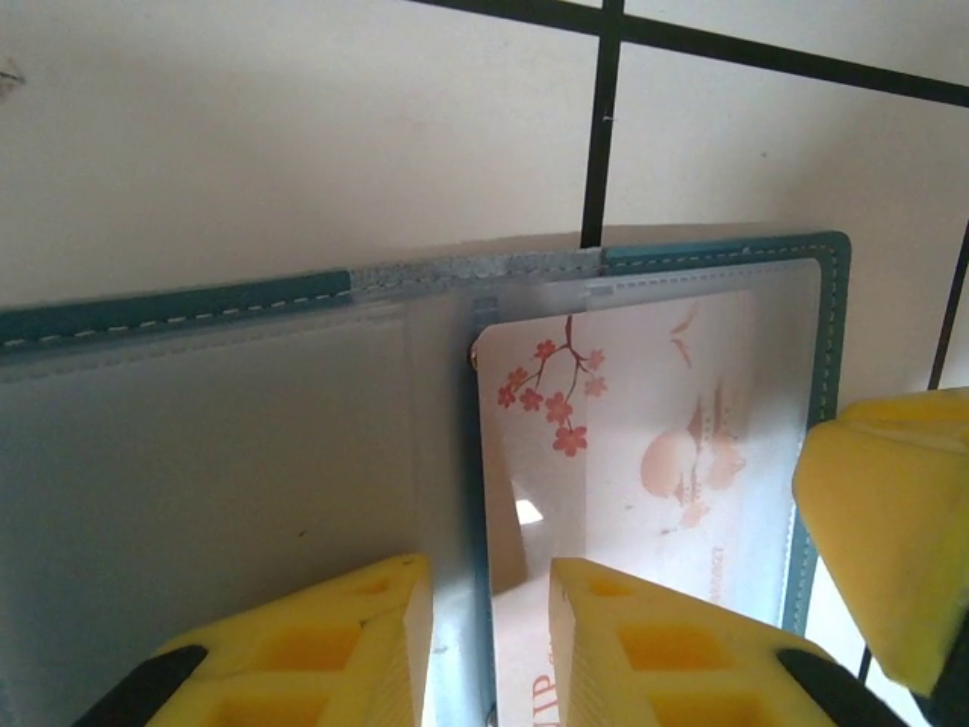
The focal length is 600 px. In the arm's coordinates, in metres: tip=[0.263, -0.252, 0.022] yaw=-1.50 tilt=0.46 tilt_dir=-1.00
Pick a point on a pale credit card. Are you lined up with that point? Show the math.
Pale credit card: pixel (635, 438)
Where the gripper would land: (463, 548)
Gap right in the image ≈ 0.034 m
Gap up in the image ≈ 0.017 m
Image right, in the arm's axes = (cos(yaw), sin(yaw)) = (cos(-1.50), sin(-1.50)) = (0.071, -0.997)
Image up, in the arm's axes = (-sin(yaw), cos(yaw)) = (0.997, 0.071)
Move = gap right × image right + gap up × image up = 0.034 × (0.071, -0.997) + 0.017 × (0.997, 0.071) = (0.019, -0.033) m
Goal = tip + move = (0.263, -0.252) + (0.019, -0.033) = (0.282, -0.285) m
Distance to move = √(0.019² + (-0.033)²) = 0.038 m
Lined up (within 0.02 m)? 0.038 ≥ 0.02, so no
